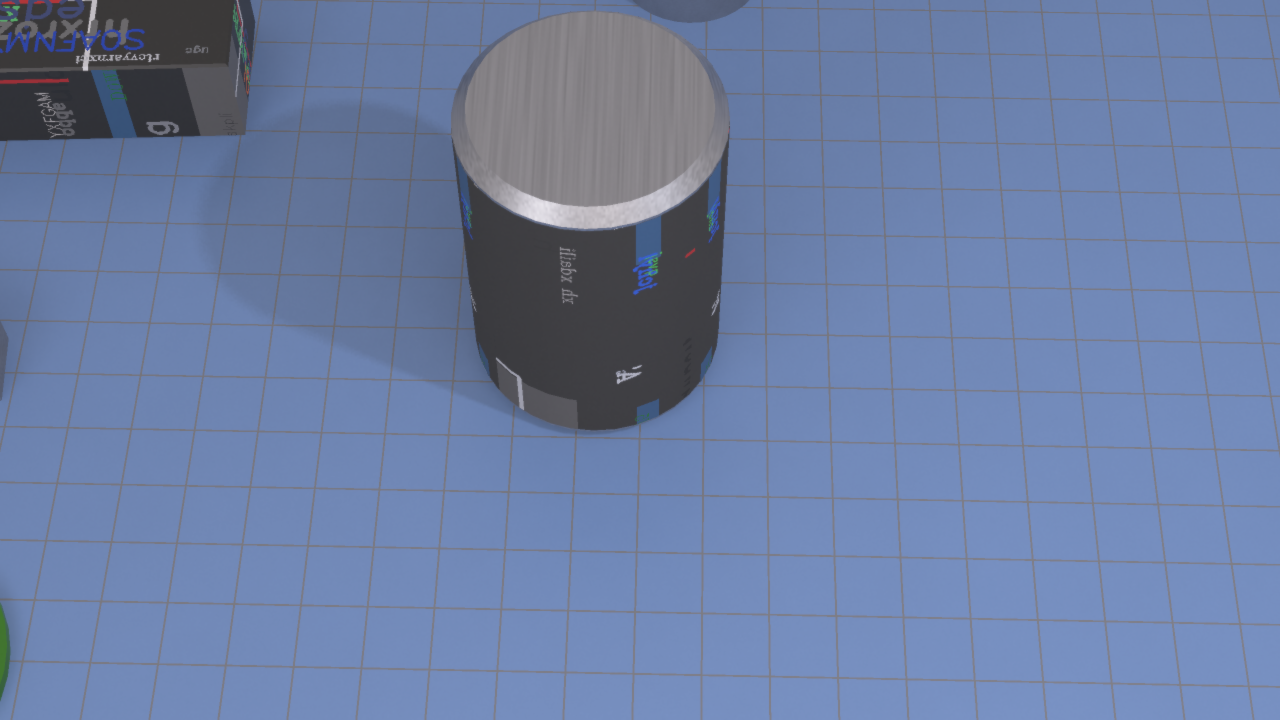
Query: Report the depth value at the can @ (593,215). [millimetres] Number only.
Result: 545
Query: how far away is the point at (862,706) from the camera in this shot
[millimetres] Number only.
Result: 589
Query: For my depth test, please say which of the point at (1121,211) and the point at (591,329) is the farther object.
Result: point at (1121,211)
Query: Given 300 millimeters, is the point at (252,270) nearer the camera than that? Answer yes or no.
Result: no
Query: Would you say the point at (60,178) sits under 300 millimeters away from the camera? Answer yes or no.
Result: no
